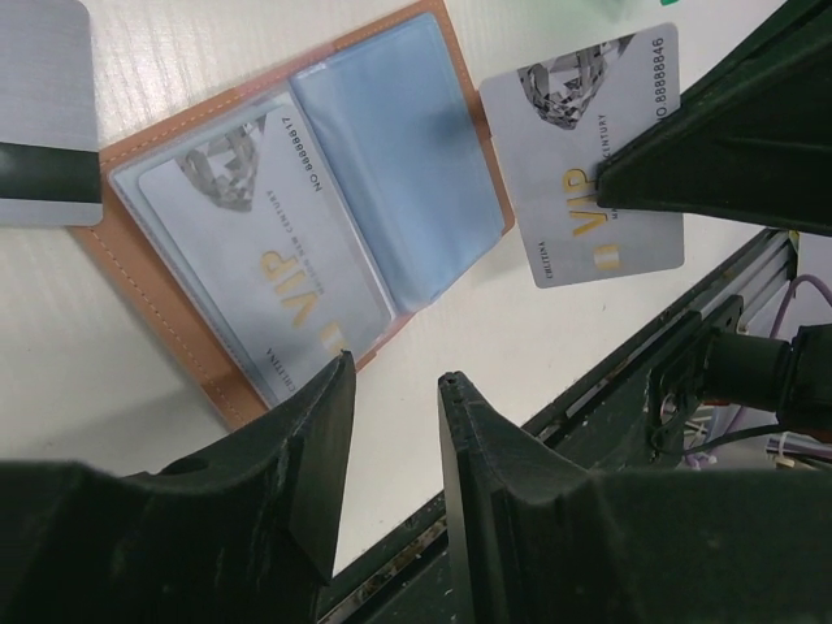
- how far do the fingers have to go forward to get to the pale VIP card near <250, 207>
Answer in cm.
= 4.1
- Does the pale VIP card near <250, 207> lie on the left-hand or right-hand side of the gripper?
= left
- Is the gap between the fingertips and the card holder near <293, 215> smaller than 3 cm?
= no
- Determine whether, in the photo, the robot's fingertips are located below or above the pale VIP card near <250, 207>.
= below
